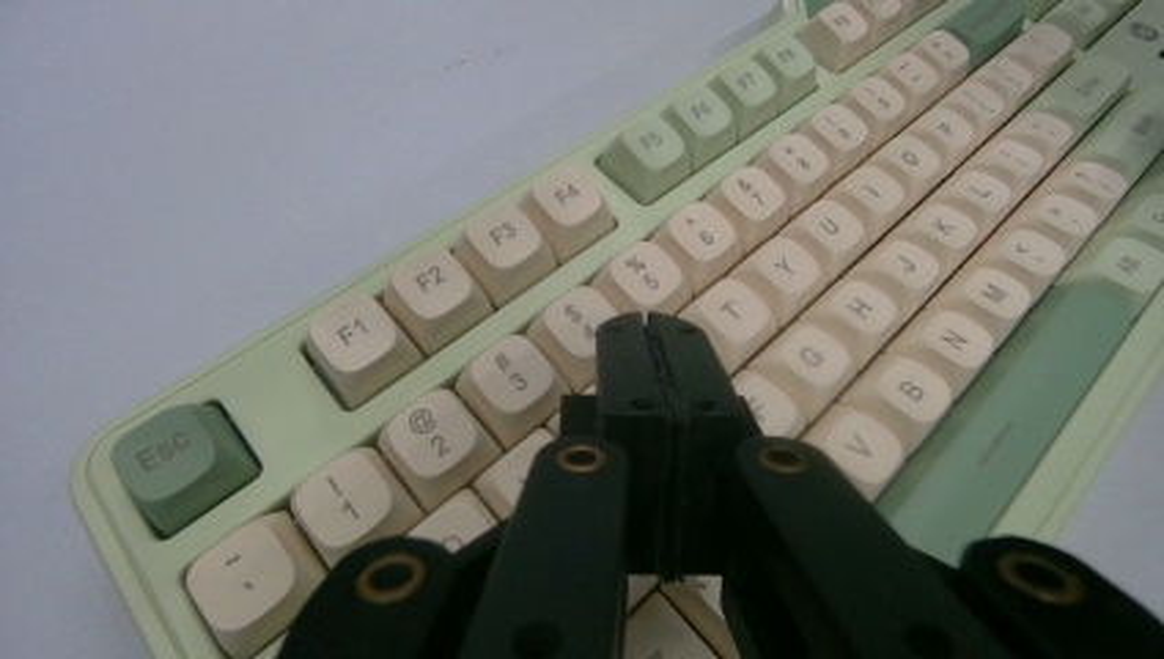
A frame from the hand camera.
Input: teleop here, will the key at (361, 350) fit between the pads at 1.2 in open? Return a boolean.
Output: true
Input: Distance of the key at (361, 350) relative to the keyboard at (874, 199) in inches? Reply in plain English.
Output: They're about 5 in apart.
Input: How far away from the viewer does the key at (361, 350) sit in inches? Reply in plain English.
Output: About 5 in from the camera.
